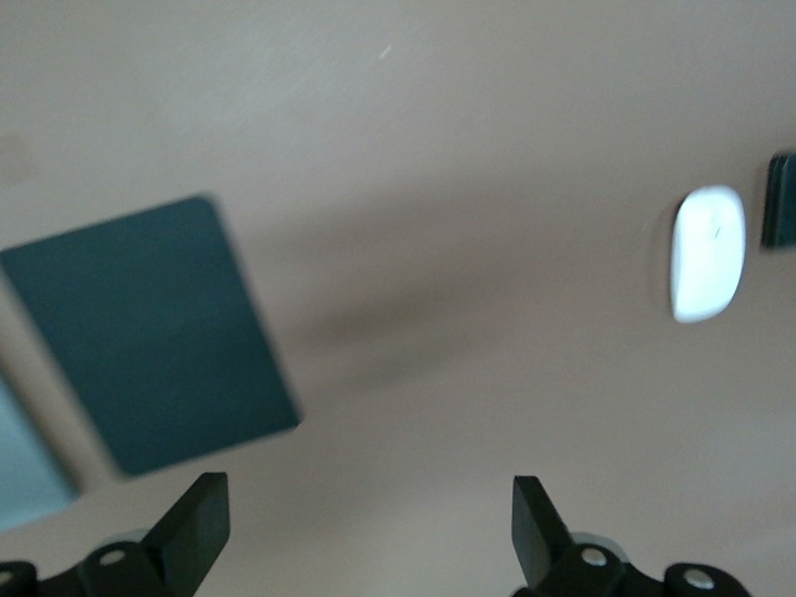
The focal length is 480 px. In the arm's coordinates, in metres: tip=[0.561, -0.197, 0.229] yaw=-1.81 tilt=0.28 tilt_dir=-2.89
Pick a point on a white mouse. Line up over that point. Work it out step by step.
White mouse: at (709, 239)
Going straight down, the gripper lands at: (347, 285)
Gap right in the picture ≈ 0.304 m
Gap up in the picture ≈ 0.027 m
Picture right, in the arm's axes = (cos(yaw), sin(yaw)) = (cos(-1.81), sin(-1.81)) = (-0.237, -0.972)
Picture up, in the arm's axes = (-sin(yaw), cos(yaw)) = (0.972, -0.237)
Move = gap right * picture right + gap up * picture up = 0.304 * (-0.237, -0.972) + 0.027 * (0.972, -0.237) = (-0.046, -0.302) m
New position = tip + move = (0.561, -0.197) + (-0.046, -0.302) = (0.515, -0.499) m
Distance to move = sqrt((-0.046)^2 + (-0.302)^2) = 0.305 m
Lined up before moving (within 0.02 m)? 0.305 >= 0.02, so no
